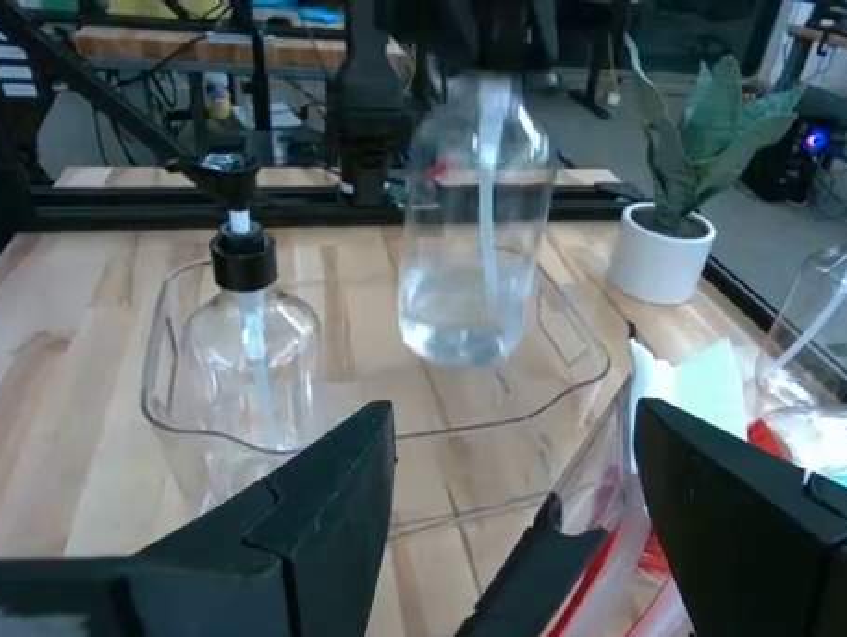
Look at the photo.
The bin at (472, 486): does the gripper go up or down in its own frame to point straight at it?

Down

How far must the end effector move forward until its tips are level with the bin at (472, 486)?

24.7 cm

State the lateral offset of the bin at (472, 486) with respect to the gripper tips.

Left 1.1 cm

